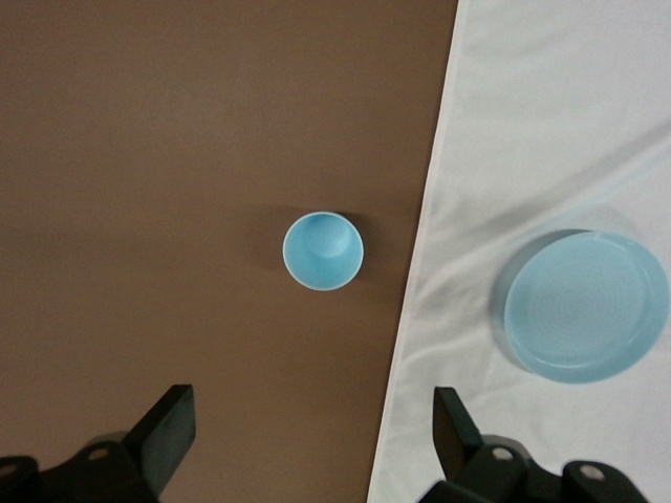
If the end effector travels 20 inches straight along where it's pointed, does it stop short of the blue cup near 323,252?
No.
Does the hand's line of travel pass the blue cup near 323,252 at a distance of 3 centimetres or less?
No.
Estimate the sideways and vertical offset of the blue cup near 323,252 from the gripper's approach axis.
Left 0.3 inches and up 1.6 inches.
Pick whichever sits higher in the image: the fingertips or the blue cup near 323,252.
The blue cup near 323,252.
